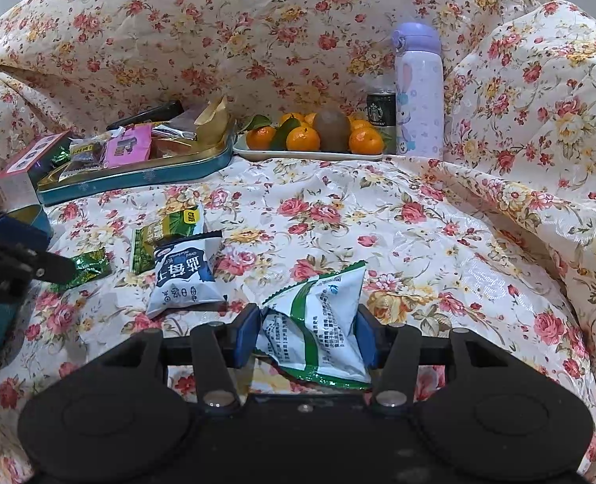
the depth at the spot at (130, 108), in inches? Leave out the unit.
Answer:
16.9
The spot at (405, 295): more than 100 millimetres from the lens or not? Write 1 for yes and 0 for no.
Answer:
1
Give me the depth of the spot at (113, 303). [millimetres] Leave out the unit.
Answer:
175
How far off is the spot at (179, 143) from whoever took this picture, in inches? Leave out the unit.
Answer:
12.9
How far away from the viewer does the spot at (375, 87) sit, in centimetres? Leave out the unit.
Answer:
39.1
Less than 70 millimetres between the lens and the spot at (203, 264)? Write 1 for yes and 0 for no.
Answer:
0
